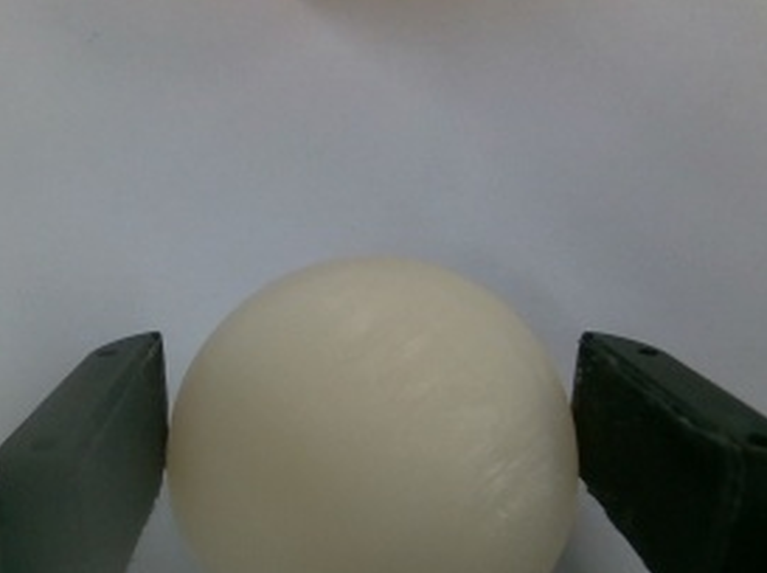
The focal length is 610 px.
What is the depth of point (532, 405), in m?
0.09
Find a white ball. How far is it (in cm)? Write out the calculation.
Pixel: (372, 453)
Edges: (169, 463), (574, 463)
Size in the image = 574 - 169 = 405 px
Real size ~ 5.8 cm
Depth = focal length * real size / size in the image = 610 * 5.8 / 405 = 8.7 cm
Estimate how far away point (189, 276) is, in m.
0.14
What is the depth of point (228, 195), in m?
0.15
